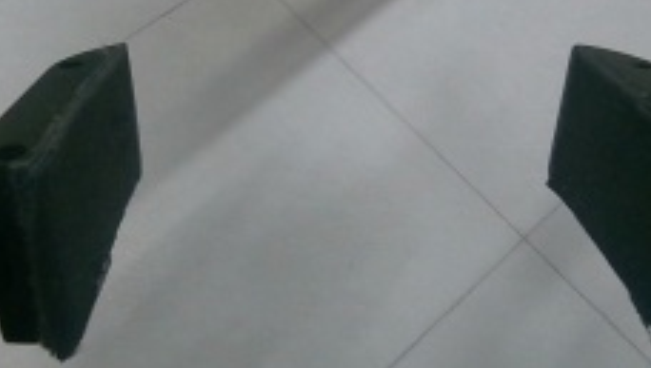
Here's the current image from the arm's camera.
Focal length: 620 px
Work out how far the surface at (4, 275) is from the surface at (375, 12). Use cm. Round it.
10 centimeters
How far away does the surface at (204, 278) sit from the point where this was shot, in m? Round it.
0.12 meters
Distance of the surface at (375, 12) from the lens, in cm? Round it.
15 centimeters
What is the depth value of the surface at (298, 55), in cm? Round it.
14 centimeters
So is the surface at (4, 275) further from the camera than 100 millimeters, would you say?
No
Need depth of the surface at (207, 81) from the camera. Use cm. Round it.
14 centimeters
